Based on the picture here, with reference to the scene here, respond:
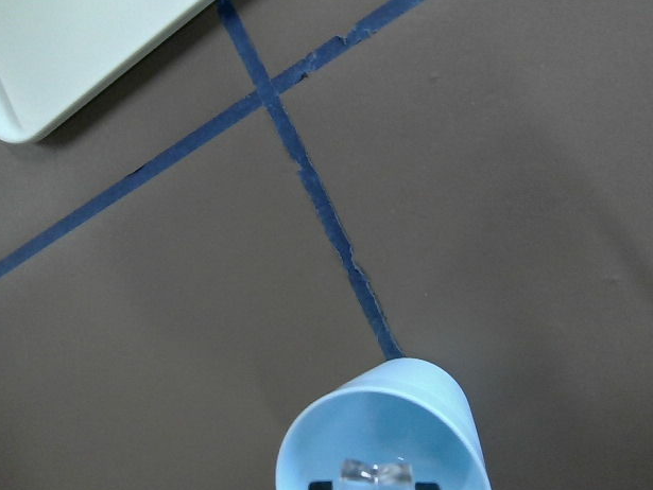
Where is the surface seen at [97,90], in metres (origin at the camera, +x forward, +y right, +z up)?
(0.296, -0.137, 0.093)

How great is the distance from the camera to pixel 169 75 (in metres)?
0.29

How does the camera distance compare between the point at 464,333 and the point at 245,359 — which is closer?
the point at 464,333

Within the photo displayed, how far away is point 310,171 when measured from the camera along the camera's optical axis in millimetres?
263

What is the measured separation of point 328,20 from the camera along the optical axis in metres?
0.26

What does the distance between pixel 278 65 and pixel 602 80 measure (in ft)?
0.52

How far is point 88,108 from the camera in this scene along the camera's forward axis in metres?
0.31

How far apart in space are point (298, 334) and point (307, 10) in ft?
0.57

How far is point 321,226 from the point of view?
0.26 metres

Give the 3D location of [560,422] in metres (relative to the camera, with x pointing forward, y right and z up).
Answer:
(0.228, 0.109, -0.083)

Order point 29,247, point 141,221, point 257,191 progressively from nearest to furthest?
1. point 257,191
2. point 141,221
3. point 29,247

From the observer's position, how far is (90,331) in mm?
312

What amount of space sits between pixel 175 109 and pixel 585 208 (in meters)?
0.22

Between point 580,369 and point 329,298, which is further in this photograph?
point 329,298

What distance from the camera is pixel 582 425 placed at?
8.87 inches

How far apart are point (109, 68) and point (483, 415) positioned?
0.915 feet

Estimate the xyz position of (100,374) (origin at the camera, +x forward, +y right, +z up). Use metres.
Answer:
(0.310, -0.142, -0.082)

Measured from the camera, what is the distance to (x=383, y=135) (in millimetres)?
250

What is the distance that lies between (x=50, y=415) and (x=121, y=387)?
2.45 inches

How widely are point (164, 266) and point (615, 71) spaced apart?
0.834 ft

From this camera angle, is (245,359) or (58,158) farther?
(58,158)

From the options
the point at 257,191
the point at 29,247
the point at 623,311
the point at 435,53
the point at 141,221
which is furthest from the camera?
the point at 29,247

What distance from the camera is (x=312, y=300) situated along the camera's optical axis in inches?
10.41
